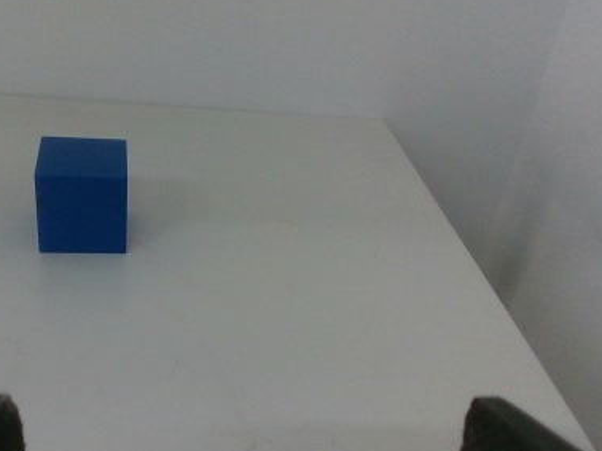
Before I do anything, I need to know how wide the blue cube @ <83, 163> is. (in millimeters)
About 50 mm.
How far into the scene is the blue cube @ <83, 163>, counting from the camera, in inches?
The blue cube @ <83, 163> sits about 16.6 in away.
